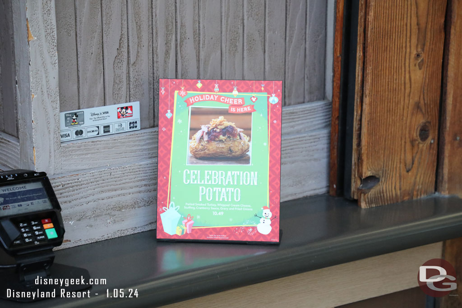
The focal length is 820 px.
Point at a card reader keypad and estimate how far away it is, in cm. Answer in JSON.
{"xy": [35, 232], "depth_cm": 132.5}
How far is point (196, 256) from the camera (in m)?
1.47
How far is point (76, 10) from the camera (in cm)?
145.2
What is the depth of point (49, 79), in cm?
142.3
